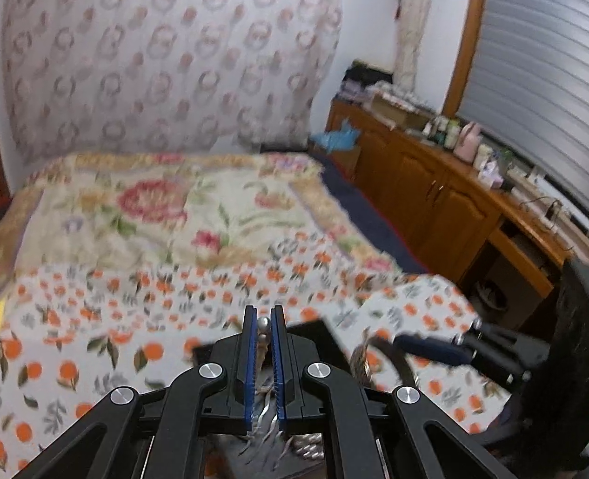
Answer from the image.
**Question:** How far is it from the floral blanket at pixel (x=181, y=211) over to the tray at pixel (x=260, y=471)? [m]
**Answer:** 0.85 meters

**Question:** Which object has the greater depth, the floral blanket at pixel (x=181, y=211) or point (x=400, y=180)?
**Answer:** point (x=400, y=180)

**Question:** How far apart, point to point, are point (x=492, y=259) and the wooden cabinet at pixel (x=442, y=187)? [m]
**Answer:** 0.52 meters

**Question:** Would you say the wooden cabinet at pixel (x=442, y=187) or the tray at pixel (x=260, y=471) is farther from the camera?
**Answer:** the wooden cabinet

